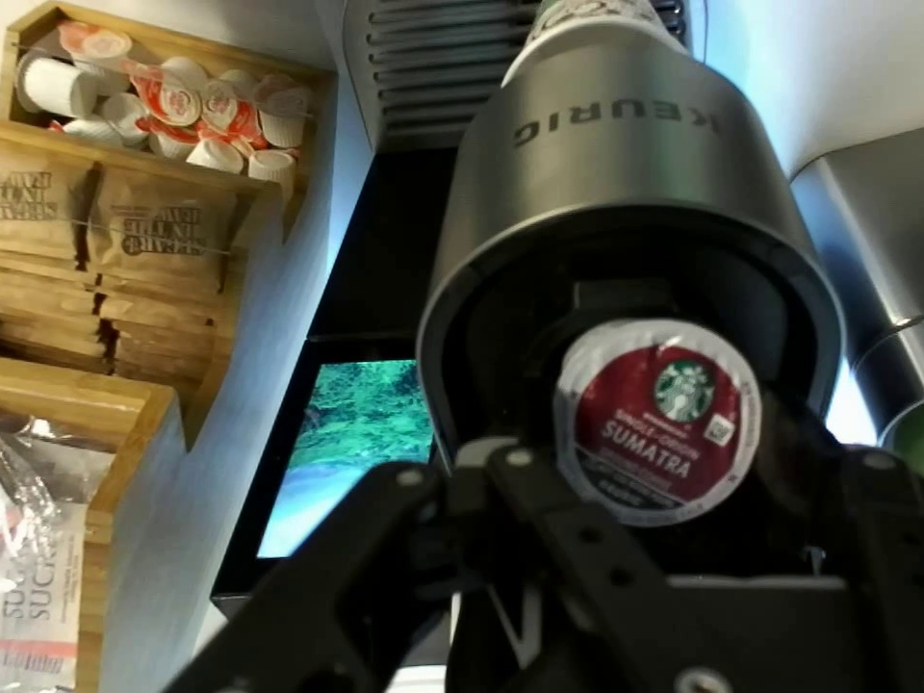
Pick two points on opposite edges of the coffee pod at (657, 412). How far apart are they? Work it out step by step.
True size ≈ 4.6 cm
Opposite edges: (657, 319), (657, 526)
Size in pixels = 526 - 319 = 207 px
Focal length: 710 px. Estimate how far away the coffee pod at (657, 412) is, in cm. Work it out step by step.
Depth = focal length × true size / size in pixels = 710 × 4.6 / 207 = 15.8 cm
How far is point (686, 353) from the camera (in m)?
0.148
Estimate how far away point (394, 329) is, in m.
0.305
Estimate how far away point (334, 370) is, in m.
0.291
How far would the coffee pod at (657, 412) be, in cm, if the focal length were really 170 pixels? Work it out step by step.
Depth = focal length × true size / size in pixels = 170 × 4.6 / 207 = 3.8 cm
